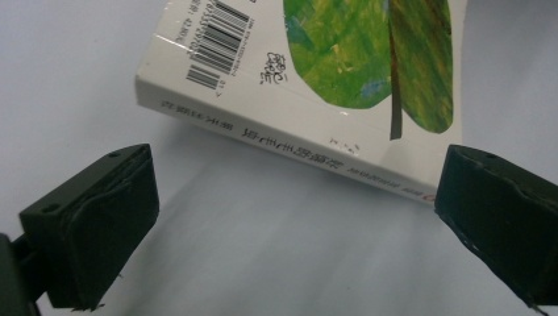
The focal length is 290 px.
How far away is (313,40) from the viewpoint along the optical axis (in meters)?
0.103

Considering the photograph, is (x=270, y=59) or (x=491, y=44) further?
(x=491, y=44)

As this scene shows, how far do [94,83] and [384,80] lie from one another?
12.2cm

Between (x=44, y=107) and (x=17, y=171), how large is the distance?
2.8 centimetres

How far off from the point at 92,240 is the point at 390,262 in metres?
0.101

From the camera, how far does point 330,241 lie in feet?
0.367

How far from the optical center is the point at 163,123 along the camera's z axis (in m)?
0.121

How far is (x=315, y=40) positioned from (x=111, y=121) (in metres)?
0.088

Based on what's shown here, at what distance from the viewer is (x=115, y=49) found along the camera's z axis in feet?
0.431

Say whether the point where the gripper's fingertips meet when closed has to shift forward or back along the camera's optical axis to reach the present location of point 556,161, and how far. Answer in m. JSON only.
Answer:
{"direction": "forward", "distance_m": 0.033}

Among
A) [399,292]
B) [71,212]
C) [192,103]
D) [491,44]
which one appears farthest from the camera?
[491,44]

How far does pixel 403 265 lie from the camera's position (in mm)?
112

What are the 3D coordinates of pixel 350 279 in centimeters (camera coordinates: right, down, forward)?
(2.7, 4.6, 10.7)

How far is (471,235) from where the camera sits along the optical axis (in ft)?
0.239

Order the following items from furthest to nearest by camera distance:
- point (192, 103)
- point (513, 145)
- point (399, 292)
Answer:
point (513, 145)
point (399, 292)
point (192, 103)

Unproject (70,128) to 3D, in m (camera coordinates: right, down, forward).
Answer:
(-0.084, -0.012, 0.114)

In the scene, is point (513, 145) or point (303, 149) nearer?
point (303, 149)

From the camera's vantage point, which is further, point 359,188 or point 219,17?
point 359,188

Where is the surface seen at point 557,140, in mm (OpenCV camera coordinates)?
(148, -10, 151)

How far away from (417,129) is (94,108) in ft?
0.434

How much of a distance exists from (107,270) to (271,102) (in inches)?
2.37

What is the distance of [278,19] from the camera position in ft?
0.328

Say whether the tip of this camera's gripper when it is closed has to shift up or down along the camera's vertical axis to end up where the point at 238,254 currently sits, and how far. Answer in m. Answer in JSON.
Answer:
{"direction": "down", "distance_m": 0.033}

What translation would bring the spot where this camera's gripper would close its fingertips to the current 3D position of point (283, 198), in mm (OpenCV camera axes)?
(-8, 14, 4)

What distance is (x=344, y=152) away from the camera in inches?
3.80

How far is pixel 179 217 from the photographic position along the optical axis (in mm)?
107

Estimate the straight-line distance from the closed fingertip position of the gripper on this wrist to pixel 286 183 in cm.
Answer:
1.3
